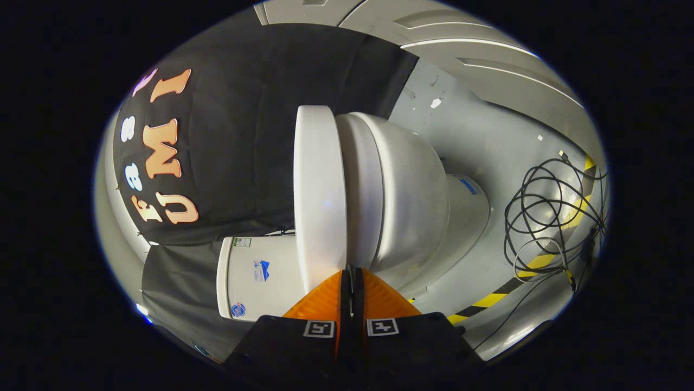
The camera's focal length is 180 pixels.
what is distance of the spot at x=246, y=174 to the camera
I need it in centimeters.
96.8 cm.
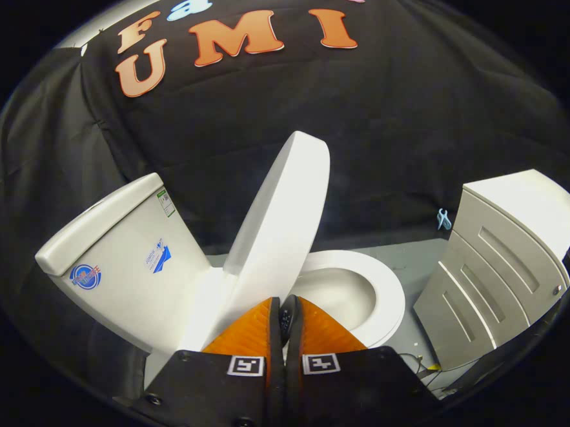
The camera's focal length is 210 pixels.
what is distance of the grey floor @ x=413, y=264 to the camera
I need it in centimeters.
98.6 cm.
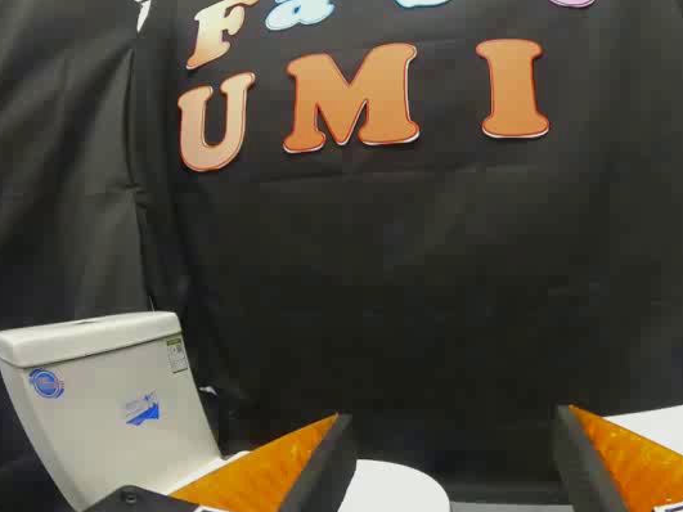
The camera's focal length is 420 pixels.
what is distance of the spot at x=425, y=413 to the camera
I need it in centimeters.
114.7 cm.
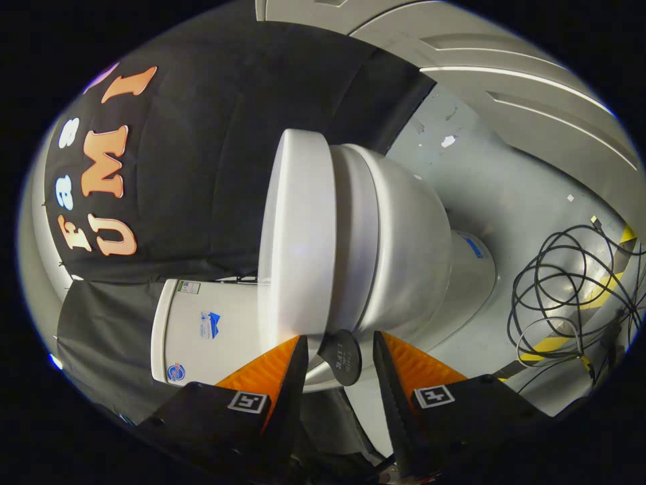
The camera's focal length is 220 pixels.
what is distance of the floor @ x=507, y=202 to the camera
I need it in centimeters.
33.3 cm.
